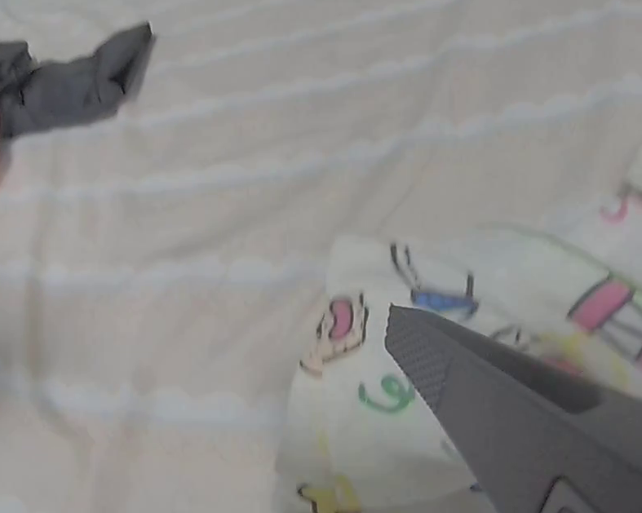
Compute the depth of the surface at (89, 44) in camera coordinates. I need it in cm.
Looks like 43.0cm.
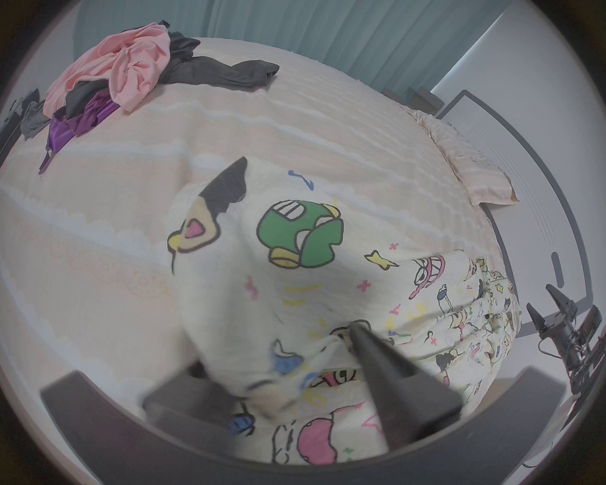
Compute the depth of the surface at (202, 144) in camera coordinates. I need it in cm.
Looks like 11.1cm.
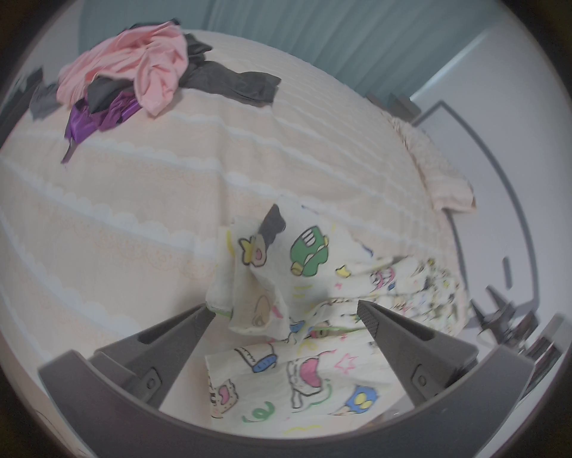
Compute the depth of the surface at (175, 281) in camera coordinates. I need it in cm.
Looks like 9.9cm.
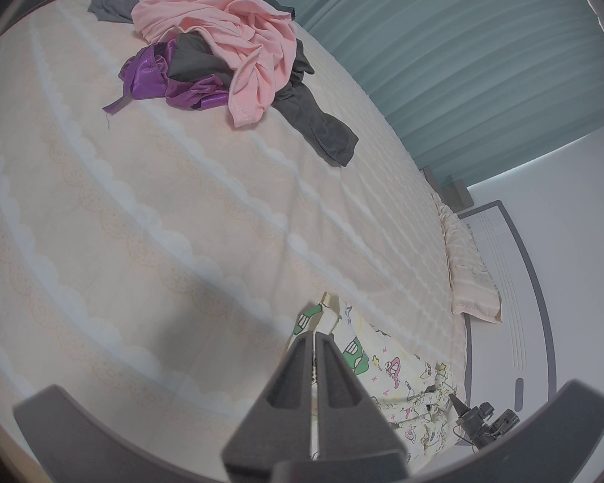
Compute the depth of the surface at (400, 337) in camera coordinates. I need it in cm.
Looks like 27.3cm.
